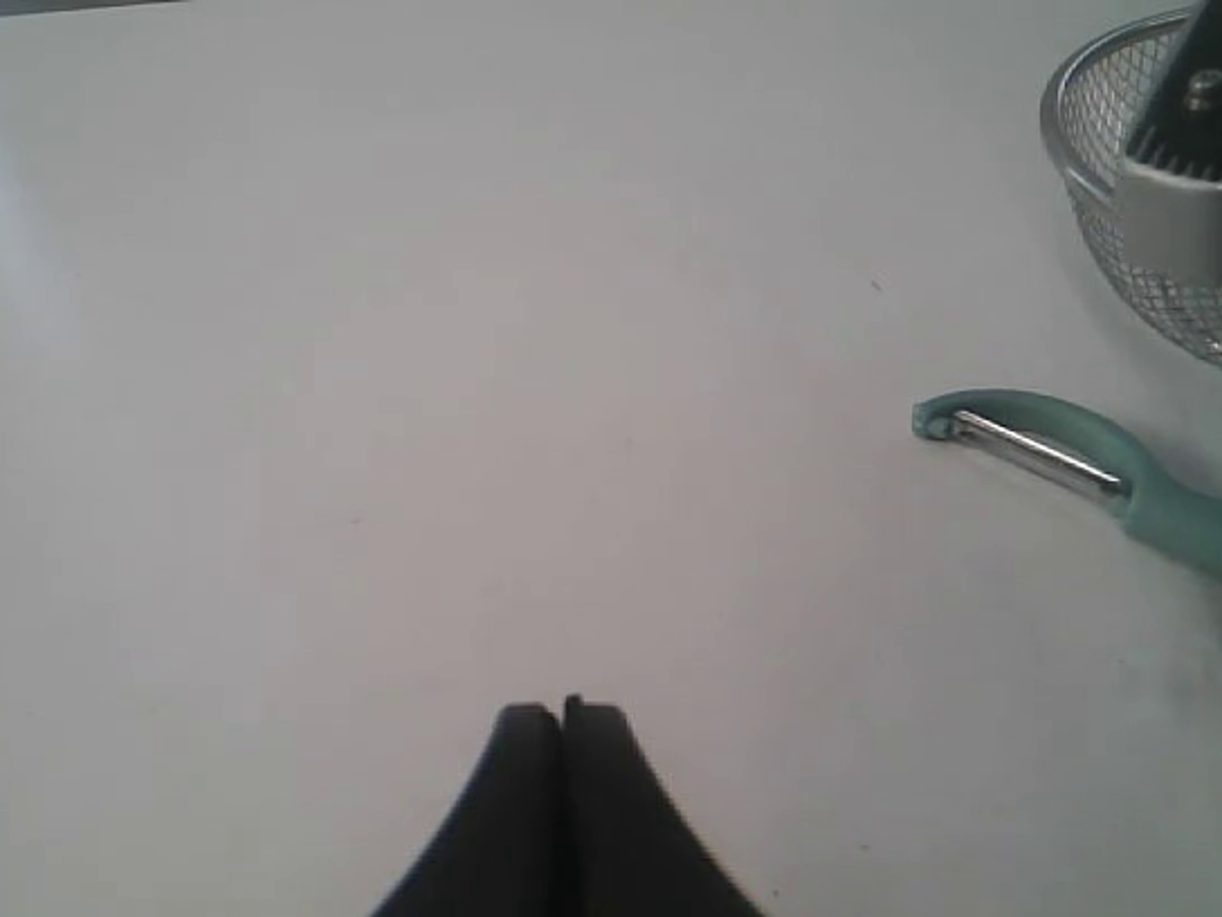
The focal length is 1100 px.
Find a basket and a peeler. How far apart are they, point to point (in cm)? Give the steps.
Basket: at (1095, 100), depth ≈ 41.1 cm
Peeler: at (1050, 437), depth ≈ 33.2 cm
Difference in the image plane ≈ 13.8 cm
Depth difference = 41.1 - 33.2 = 7.9 cm
Total distance = √(difference in the image plane² + depth difference²) = √(13.8² + 7.9²) = 15.9 cm
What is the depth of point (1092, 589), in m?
0.291
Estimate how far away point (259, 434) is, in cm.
36.0
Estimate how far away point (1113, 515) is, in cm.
31.1
